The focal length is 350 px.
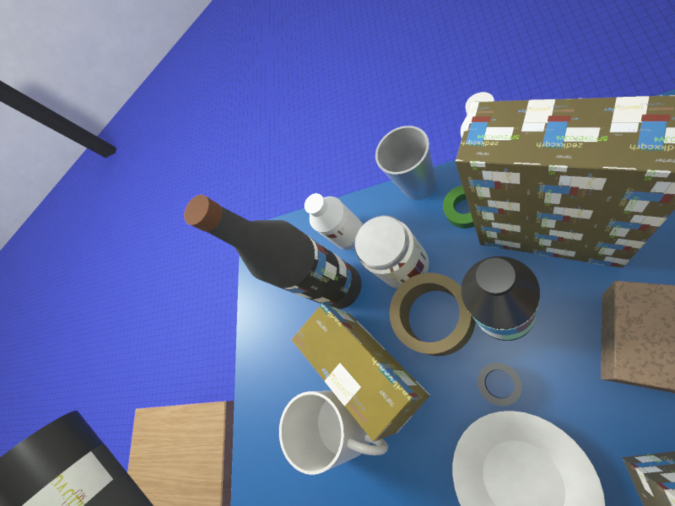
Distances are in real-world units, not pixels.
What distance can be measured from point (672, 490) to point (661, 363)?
114 millimetres

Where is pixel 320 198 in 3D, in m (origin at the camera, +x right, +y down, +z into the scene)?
(-0.024, -0.076, 0.492)

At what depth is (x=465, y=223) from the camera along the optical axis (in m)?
0.497

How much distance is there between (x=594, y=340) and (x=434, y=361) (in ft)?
0.606

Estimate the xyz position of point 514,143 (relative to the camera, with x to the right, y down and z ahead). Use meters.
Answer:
(0.144, -0.089, 0.289)

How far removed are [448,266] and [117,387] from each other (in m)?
2.257

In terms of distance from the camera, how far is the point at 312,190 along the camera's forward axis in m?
1.877

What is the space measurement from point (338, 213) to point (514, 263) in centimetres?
25.0

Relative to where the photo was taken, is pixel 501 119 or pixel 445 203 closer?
pixel 501 119

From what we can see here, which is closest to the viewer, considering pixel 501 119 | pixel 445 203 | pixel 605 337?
pixel 501 119

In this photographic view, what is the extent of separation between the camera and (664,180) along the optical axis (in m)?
0.245

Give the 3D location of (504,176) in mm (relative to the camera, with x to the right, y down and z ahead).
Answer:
(145, -66, 306)

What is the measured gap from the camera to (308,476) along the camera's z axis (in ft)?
1.646

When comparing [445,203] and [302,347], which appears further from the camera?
[445,203]

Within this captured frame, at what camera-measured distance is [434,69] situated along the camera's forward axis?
5.804ft

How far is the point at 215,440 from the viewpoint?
1.323 meters

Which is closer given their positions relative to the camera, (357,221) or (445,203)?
(445,203)

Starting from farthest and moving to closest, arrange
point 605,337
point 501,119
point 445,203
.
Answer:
point 445,203, point 605,337, point 501,119

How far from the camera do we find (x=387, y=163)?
522 mm

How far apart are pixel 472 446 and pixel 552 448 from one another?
8.3 cm

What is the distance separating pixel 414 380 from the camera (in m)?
0.470

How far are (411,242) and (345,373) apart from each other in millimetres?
179

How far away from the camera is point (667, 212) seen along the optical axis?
11.07 inches
